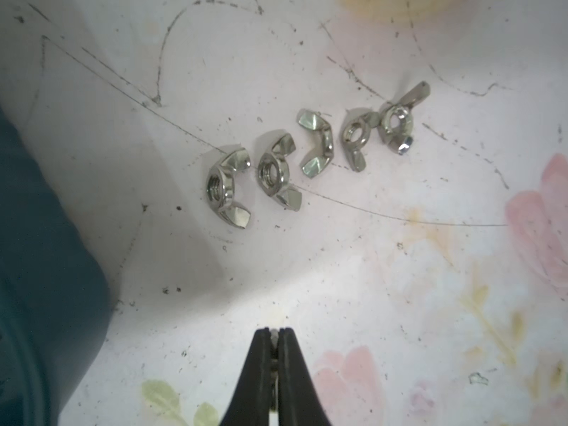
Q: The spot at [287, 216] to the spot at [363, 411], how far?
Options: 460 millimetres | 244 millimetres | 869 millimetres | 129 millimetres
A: 129 millimetres
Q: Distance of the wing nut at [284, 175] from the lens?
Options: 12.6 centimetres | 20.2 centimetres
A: 12.6 centimetres
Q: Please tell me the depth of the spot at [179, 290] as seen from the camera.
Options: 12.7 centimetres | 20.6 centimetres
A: 12.7 centimetres
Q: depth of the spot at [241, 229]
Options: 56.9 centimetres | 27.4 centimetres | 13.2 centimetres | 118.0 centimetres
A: 13.2 centimetres
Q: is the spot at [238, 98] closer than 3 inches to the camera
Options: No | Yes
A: No
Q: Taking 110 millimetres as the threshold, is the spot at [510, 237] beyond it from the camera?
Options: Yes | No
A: Yes
